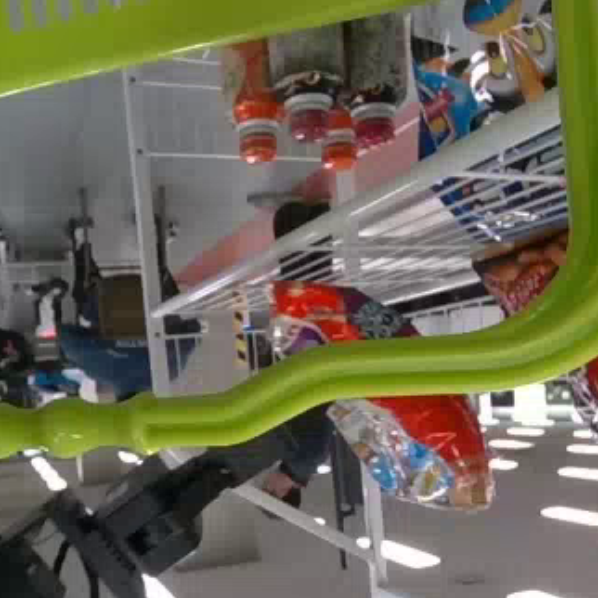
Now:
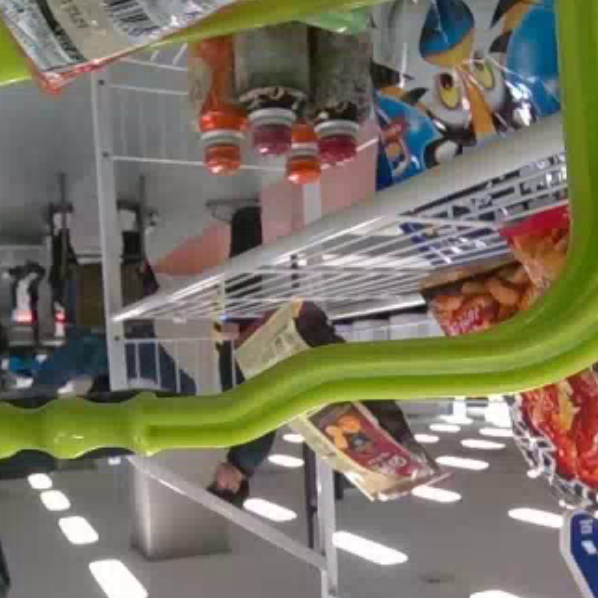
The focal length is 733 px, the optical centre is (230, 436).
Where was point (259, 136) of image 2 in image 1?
[295, 122]
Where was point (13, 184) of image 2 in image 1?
[35, 201]
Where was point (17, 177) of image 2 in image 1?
[39, 194]
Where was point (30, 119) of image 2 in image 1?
[50, 135]
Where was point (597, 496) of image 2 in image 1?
out of view
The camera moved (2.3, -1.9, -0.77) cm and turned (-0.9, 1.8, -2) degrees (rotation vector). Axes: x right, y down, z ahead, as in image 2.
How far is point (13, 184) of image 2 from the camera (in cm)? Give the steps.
In image 1: (35, 201)
Lens distortion: small
With the camera's turn undone = (35, 201) rotated by (0.9, -1.8, 2) degrees = (18, 179)
Disparity in x = 18 - 13 = 5 px, too small to triangulate
Depth by eye: about 343.4 cm
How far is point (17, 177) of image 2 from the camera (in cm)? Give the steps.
In image 1: (39, 194)
Lens distortion: small
With the camera's turn undone = (39, 194) rotated by (0.9, -1.8, 2) degrees = (22, 172)
Disparity in x = 22 - 17 = 5 px, too small to triangulate
Depth by eye: about 333.4 cm
